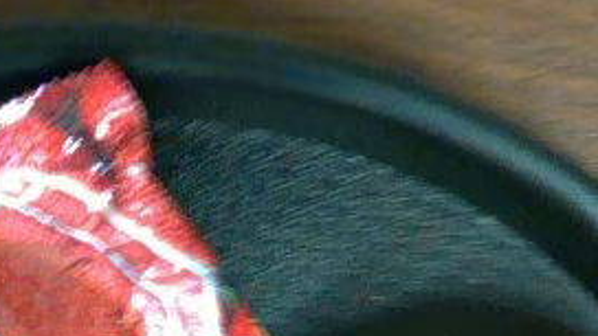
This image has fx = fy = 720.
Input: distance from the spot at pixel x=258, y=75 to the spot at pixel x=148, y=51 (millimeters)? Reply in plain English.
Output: It comes to 22mm.
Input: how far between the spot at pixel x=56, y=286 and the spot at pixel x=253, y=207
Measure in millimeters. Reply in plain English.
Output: The distance is about 47mm.
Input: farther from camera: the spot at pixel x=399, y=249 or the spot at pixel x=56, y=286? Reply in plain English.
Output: The more distant is the spot at pixel x=399, y=249.
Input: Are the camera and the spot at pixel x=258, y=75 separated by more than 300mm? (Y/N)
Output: N
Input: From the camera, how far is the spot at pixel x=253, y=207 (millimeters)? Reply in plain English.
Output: It's about 161mm away.
